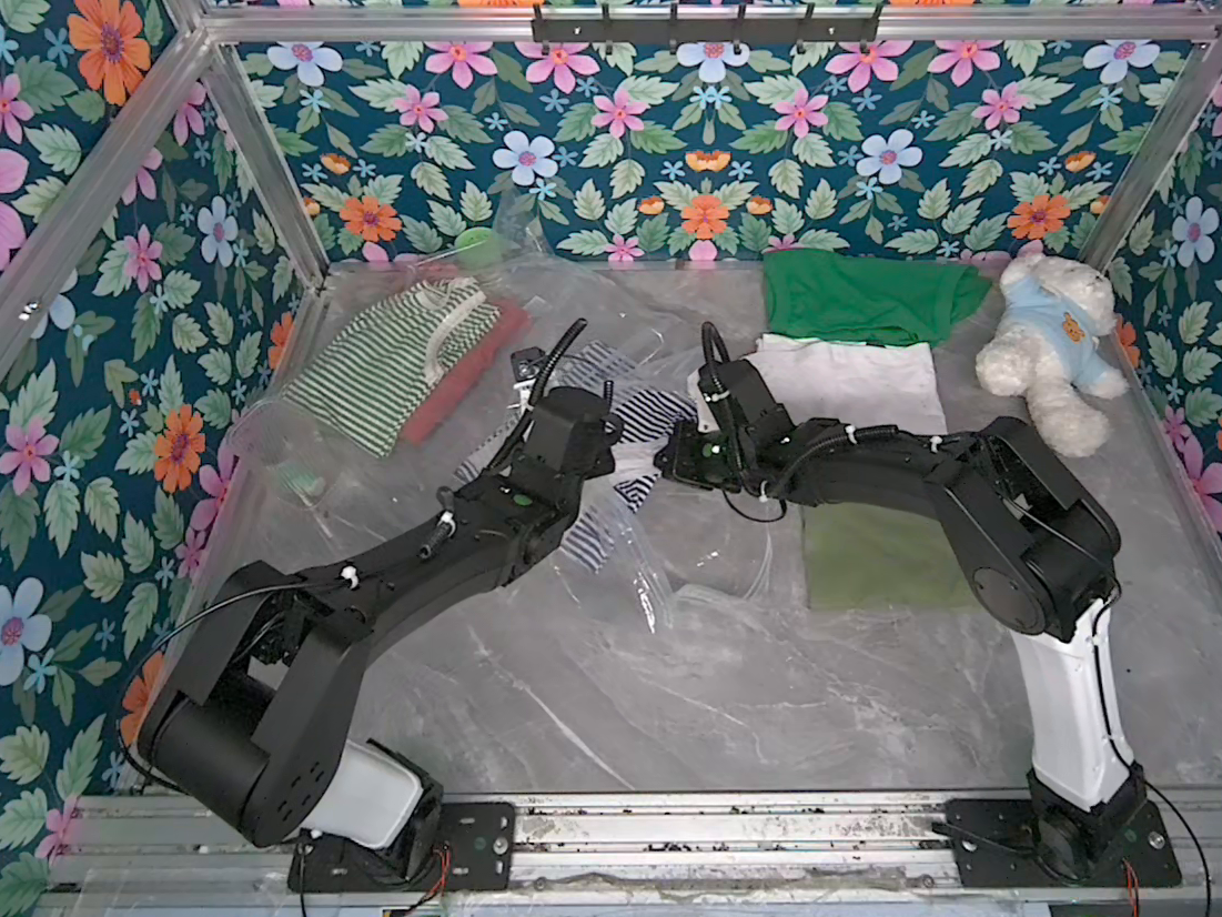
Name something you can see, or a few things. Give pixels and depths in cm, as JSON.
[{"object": "green white striped garment", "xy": [366, 381], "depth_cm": 103.9}, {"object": "red garment", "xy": [476, 356], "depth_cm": 106.2}]
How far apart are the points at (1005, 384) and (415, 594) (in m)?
0.72
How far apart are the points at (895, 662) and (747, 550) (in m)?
0.20
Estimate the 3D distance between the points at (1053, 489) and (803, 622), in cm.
39.6
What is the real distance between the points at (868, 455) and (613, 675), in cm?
38.8
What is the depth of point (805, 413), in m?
1.06
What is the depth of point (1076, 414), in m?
0.97
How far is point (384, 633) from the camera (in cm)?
49.6
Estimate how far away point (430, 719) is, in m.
0.83
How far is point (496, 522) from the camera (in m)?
0.62
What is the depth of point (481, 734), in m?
0.82
